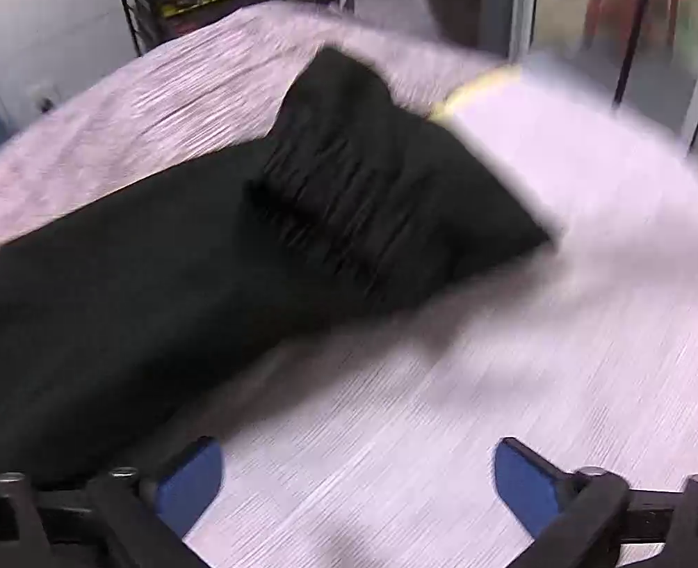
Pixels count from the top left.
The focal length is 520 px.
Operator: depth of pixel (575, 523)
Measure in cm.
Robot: 7.3
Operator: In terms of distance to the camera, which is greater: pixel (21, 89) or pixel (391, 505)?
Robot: pixel (21, 89)
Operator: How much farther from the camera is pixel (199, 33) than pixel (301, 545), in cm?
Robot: 24.4
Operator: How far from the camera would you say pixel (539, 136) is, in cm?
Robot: 30.9
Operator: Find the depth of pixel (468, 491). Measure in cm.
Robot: 21.1
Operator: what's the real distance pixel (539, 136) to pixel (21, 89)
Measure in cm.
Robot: 133.7
